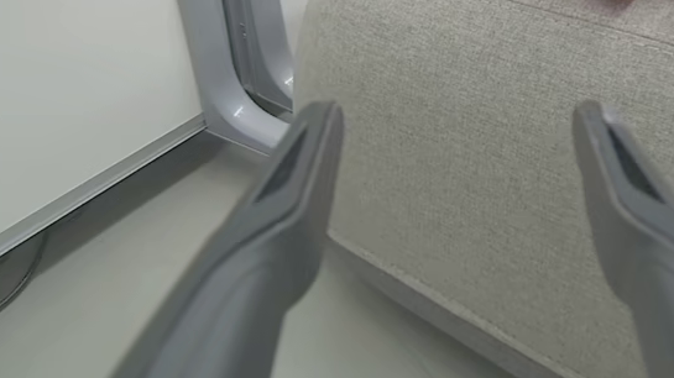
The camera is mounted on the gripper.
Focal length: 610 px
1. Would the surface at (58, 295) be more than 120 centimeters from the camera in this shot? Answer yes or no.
No.
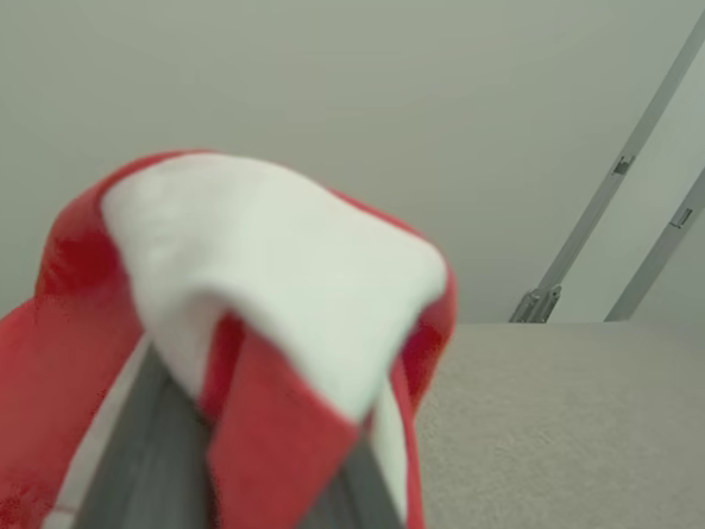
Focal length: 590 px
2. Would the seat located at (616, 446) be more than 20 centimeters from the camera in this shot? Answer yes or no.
Yes.
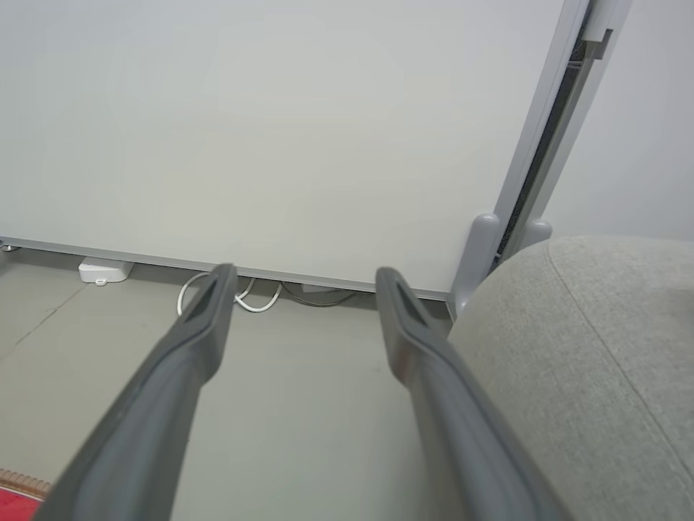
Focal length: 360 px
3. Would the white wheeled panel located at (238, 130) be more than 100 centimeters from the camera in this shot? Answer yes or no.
No.
